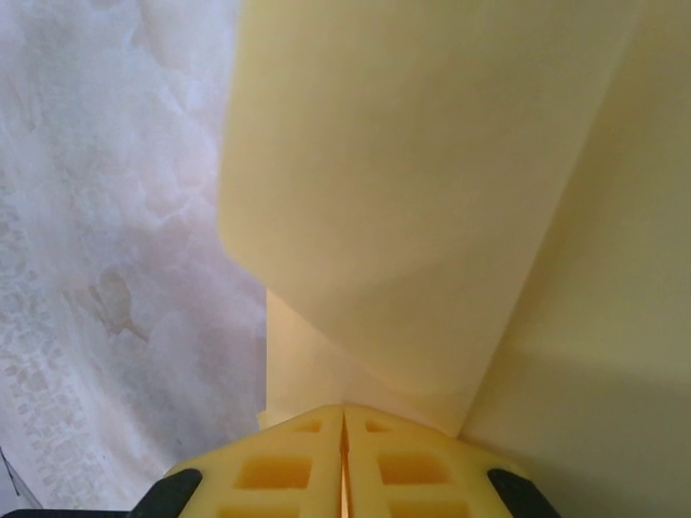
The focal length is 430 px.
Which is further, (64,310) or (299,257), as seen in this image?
(64,310)

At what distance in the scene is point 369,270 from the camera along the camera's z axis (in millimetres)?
76

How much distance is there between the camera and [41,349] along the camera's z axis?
0.26 m

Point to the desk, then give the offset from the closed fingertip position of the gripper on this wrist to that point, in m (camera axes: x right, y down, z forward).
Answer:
(108,215), offset (-0.080, -0.052, 0.048)

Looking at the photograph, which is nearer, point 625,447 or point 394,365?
point 625,447

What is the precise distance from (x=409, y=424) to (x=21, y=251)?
0.24 m

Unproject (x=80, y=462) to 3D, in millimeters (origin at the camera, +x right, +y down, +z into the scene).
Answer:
(-173, 130, 274)

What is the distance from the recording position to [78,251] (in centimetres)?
16.9

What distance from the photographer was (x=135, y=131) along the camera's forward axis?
0.12m

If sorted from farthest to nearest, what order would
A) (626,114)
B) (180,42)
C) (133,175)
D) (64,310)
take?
(64,310) → (133,175) → (180,42) → (626,114)

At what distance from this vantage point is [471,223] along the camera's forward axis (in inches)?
2.43

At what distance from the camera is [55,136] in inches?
5.95

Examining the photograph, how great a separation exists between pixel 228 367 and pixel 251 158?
0.201 feet

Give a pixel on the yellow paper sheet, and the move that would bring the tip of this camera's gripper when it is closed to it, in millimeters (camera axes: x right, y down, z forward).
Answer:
(410, 194), offset (9, -46, -27)

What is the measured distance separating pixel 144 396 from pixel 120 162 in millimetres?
94

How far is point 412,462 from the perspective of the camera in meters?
0.07

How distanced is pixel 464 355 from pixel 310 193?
1.56 inches

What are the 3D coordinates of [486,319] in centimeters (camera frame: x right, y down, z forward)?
(2.1, 0.9, 6.5)

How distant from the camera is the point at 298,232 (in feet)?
0.28
